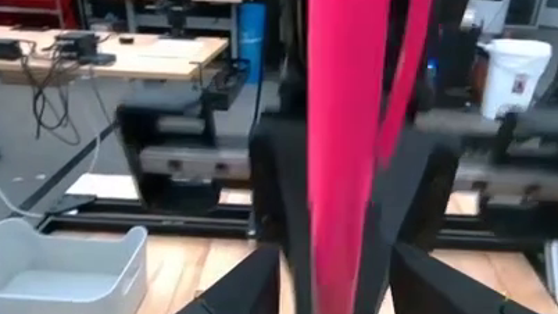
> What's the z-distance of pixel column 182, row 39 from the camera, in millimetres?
2397
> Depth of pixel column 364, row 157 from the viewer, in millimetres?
82
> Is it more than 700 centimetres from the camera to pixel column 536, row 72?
Nope.
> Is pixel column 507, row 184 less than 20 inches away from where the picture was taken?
Yep.
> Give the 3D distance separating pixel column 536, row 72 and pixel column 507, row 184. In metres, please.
3.699
